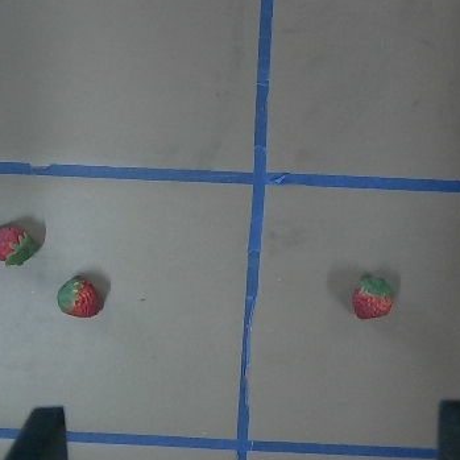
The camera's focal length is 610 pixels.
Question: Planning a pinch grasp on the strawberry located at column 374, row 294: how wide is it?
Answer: Roughly 3.1 cm

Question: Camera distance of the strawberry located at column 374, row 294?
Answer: Roughly 49.2 cm

